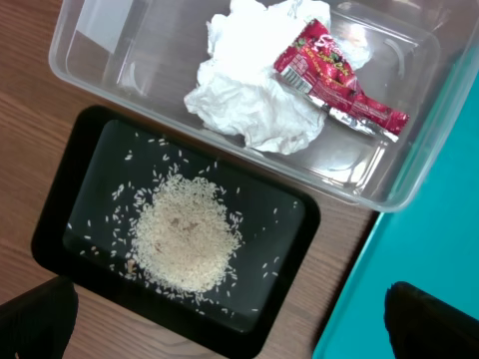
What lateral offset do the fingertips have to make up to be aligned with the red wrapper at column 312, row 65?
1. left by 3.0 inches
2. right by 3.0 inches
2

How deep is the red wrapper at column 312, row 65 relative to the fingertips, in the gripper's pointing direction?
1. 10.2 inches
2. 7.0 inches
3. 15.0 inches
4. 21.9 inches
1

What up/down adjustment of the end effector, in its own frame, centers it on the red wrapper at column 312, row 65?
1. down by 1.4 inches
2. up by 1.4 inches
2

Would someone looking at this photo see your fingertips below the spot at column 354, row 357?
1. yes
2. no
2

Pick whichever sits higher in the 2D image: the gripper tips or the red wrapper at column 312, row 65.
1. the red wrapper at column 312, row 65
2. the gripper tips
1

